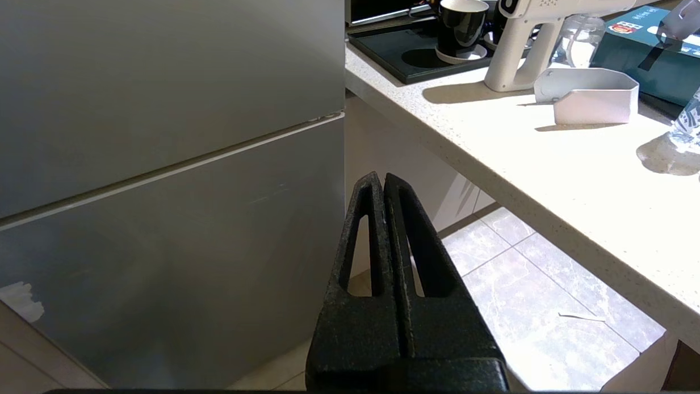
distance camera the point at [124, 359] roughly 77.7 cm
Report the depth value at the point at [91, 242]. roughly 58.1 cm
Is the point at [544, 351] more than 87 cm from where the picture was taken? yes
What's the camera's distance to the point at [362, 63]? roughly 75.9 cm
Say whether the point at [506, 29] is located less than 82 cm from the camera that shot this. yes
